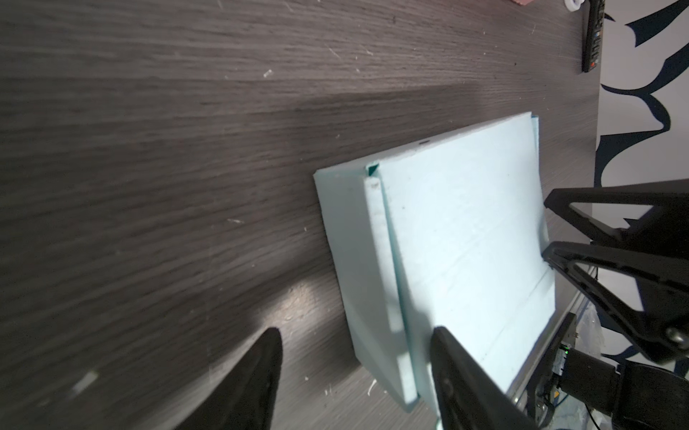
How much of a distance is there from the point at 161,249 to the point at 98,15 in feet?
0.218

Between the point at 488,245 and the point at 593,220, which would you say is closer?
the point at 488,245

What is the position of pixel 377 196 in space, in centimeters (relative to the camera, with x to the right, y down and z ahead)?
(0.9, -0.3, 8.2)

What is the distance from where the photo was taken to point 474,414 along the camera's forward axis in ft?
0.207

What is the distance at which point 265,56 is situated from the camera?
3.79 inches

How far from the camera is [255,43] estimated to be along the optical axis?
0.307 feet

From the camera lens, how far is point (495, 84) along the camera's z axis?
0.686ft

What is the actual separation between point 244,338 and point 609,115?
28.84 inches

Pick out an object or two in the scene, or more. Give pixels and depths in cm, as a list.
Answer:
- top panel (465,230): 11.0 cm

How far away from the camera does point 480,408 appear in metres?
0.060

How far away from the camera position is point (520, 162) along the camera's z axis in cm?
14.0

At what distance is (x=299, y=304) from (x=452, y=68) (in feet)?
0.576

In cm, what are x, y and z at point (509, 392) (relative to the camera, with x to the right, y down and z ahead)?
(19.3, 21.2, 29.3)

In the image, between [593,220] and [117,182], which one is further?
[593,220]

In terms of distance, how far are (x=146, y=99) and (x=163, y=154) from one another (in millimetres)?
17

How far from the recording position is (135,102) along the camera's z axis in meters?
0.075

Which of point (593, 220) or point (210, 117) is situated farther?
point (593, 220)

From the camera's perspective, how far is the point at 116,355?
77mm
